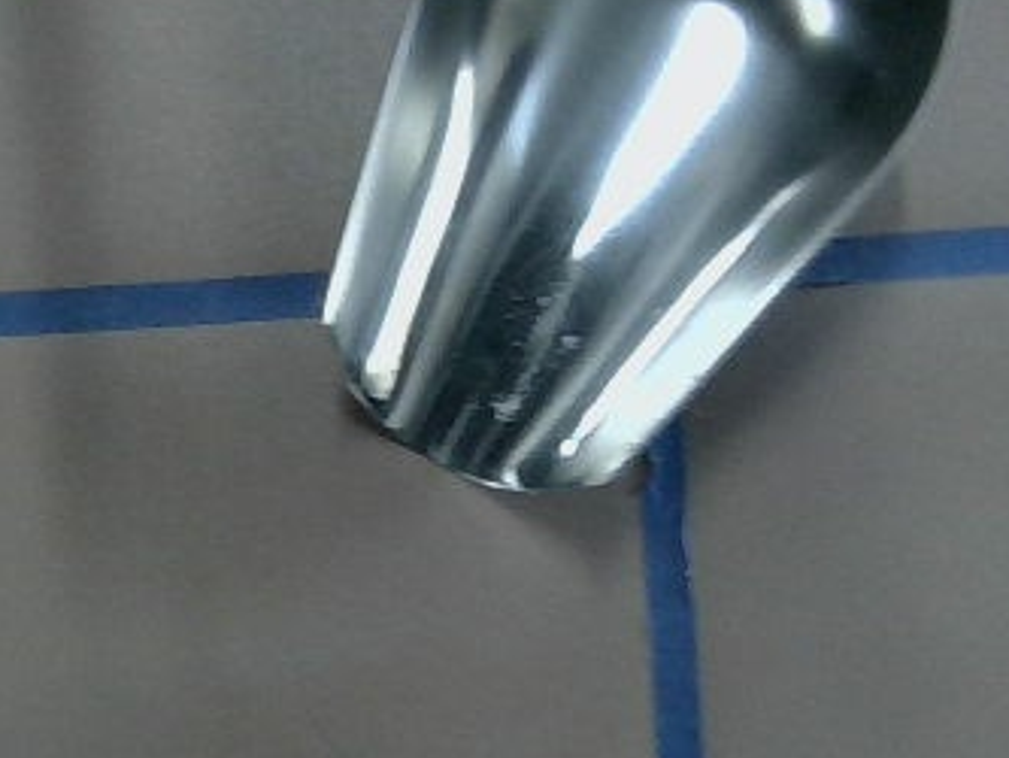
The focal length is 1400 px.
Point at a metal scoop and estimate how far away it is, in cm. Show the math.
Position in the image: (671, 46)
Opposite edges: (400, 44), (852, 203)
Apparent size = sqrt((852 - 400)^2 + (203 - 44)^2) = 479 px
True size: about 9.5 cm
Distance from the camera = focal length * true size / apparent size = 1400 * 9.5 / 479 = 27.8 cm
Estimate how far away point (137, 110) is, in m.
0.313
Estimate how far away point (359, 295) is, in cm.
29.6
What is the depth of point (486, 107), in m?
0.285
